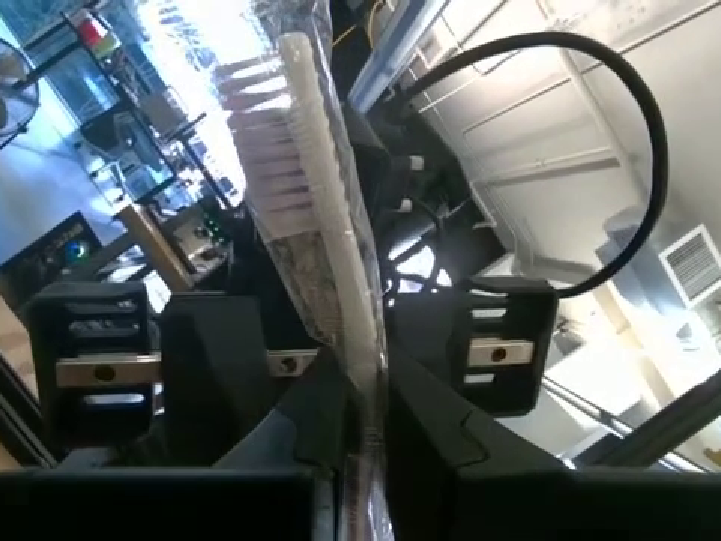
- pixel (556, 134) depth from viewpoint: 351.1 cm.
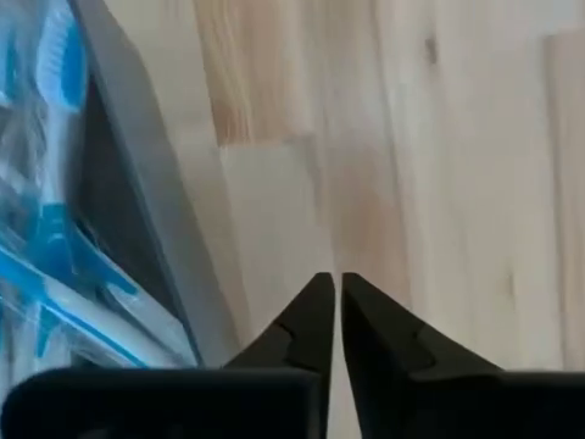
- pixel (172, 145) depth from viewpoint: 17.5 cm.
